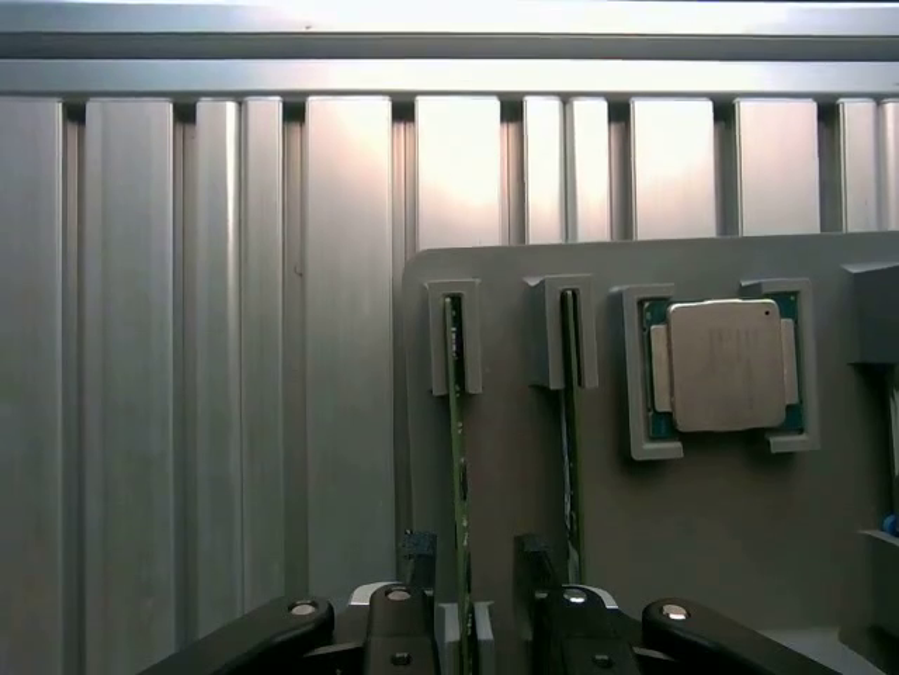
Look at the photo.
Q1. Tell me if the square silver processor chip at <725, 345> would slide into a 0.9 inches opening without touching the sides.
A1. no

